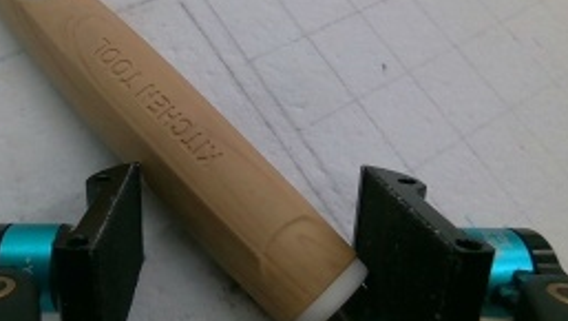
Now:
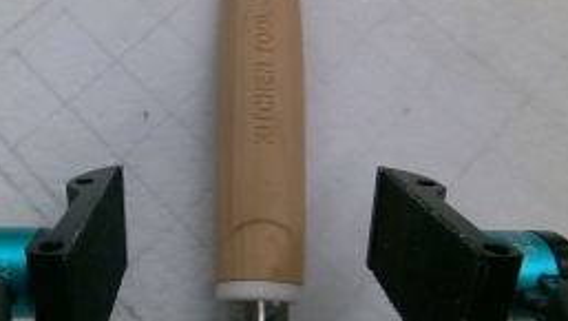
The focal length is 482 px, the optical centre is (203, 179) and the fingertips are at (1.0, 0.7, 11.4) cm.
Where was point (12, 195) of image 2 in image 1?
[243, 104]
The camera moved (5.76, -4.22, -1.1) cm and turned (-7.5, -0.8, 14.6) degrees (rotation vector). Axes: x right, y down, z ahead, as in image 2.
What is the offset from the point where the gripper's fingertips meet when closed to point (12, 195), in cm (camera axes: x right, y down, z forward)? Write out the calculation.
Same point in image 1: (243, 104)
Lens distortion: small
Corrected for the turn = (243, 104) rotated by (7.5, 0.8, -14.6) degrees = (222, 29)
Shift in x = 222 - 12 = 210 px
Pixels from centre = 222 - 203 = 19 px
Depth = (focal length × move right - pixels from centre × move ahead) / shift = (482 × 5.76 - 19 × (-1.1)) / 210 = (2776.32 - (-20.9)) / 210 = 2797.22 / 210 = 13.3 cm
Right of the camera = (x - centre x) × depth / focal length = (12 - 203) × 13.3 / 482 = -5.3 cm
Down from the camera = (y - centre y) × depth / focal length = (195 - 179) × 13.3 / 482 = 0.4 cm
Offset = (right, down, depth) - fingertips = (-5.3, 0.4, 13.3) - (1.0, 0.7, 11.4) = (-6.3, -0.3, 1.9) cm
Would the fingertips close on that exact spot? no
